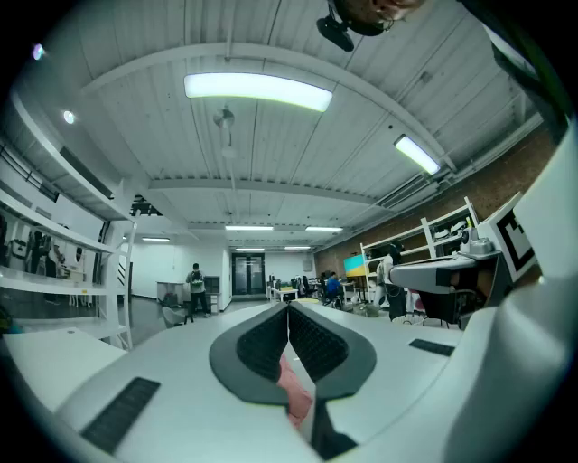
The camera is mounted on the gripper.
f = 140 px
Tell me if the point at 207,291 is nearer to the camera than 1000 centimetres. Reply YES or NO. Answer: YES
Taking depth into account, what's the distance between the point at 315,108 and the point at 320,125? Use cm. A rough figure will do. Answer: 56 centimetres or so.
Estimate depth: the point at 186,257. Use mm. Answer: Approximately 4325 millimetres.
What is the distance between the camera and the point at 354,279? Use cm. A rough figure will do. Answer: The camera is 468 centimetres from the point at 354,279.
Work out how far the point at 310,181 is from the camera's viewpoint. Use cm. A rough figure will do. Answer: About 253 centimetres.
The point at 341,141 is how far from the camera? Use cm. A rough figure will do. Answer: About 168 centimetres from the camera.
